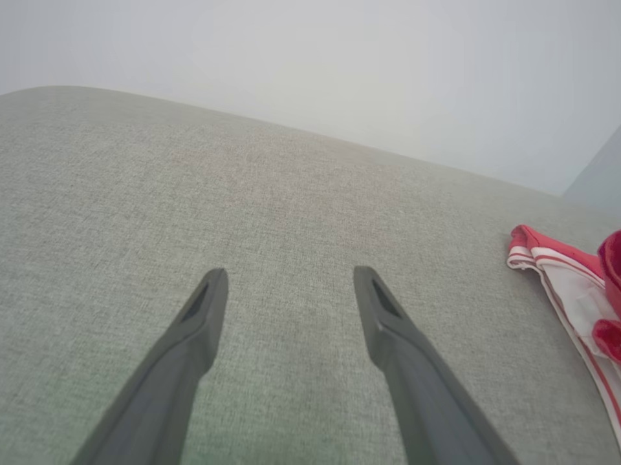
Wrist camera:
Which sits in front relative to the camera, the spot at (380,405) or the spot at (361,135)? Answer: The spot at (380,405) is closer.
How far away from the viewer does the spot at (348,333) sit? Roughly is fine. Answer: It's roughly 173 mm from the lens.
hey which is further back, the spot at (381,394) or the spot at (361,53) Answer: The spot at (361,53) lies farther out.
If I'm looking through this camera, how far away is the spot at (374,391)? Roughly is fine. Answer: 155 mm, roughly.
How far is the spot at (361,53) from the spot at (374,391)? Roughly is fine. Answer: It's about 523 mm.
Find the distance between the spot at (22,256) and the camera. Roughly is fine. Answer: About 165 mm from the camera.
